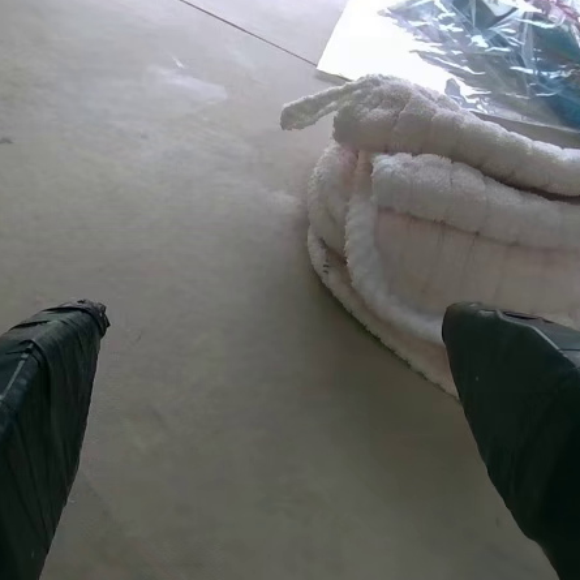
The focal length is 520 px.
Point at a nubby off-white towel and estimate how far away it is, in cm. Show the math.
Location: (439, 207)
Edge pixels: (402, 358), (480, 120)
Size in the image = sqrt((480 - 402)^2 + (358 - 120)^2) = 250 px
Actual size ≈ 7.9 cm
Depth = focal length * actual size / size in the image = 520 * 7.9 / 250 = 16.4 cm
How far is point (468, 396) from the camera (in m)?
0.09
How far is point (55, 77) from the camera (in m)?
0.27
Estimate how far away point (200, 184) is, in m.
0.23
